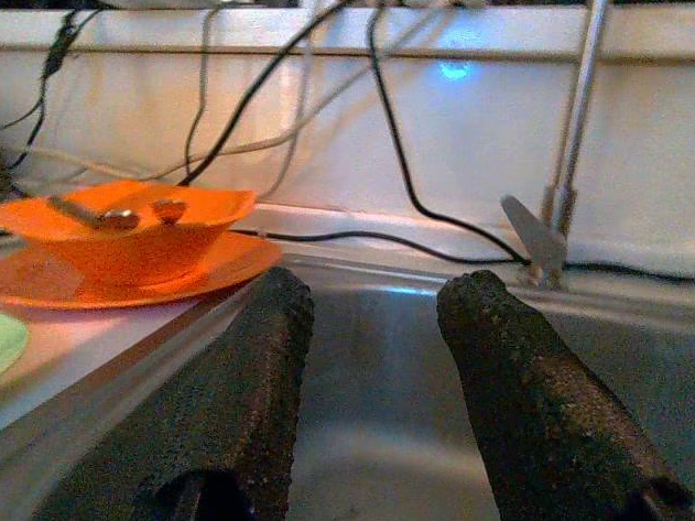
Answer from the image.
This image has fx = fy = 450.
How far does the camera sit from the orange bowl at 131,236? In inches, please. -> The depth is 11.4 in.
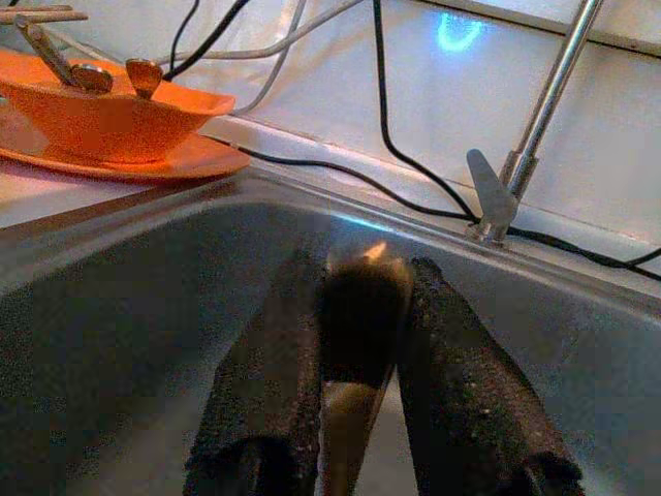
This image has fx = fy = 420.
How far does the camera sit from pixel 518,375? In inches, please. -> The depth is 2.5 in.
